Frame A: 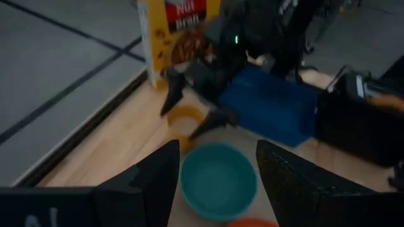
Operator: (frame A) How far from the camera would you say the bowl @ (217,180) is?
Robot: About 17.4 inches
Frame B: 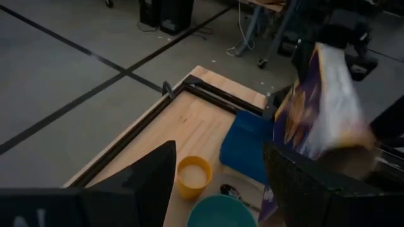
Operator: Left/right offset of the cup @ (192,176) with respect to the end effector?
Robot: 1.4 inches left
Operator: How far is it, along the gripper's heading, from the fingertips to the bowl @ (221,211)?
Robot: About 10.5 inches
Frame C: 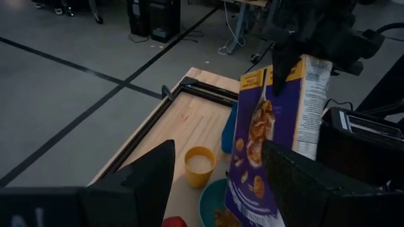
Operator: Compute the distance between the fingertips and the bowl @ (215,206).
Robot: About 17.2 inches
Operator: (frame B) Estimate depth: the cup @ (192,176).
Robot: About 18.4 inches
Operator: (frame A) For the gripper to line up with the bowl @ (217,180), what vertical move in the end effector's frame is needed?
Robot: 8.9 inches down
